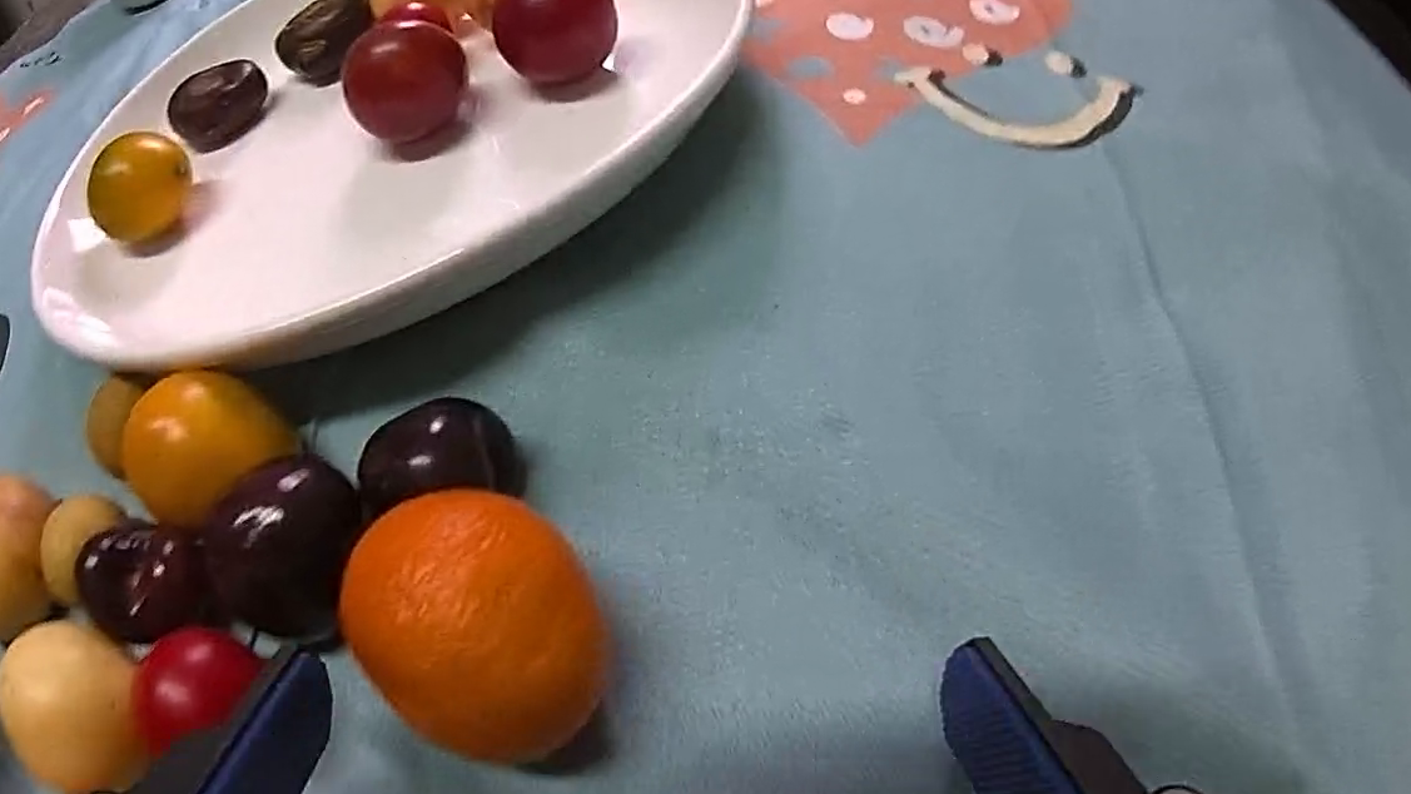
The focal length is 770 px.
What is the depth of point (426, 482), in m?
0.134
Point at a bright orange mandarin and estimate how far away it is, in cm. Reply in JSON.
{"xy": [466, 609], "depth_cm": 10.0}
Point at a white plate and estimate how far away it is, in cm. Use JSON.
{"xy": [313, 241], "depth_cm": 20.5}
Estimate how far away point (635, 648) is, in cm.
13.2
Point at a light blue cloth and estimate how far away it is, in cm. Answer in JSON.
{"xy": [1127, 405], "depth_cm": 13.8}
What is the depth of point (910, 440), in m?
0.144
